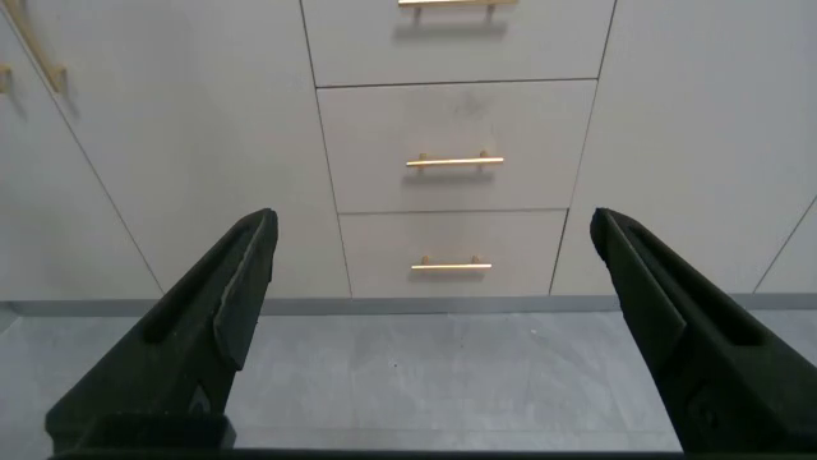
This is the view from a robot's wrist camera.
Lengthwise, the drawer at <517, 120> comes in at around 39.2 centimeters.
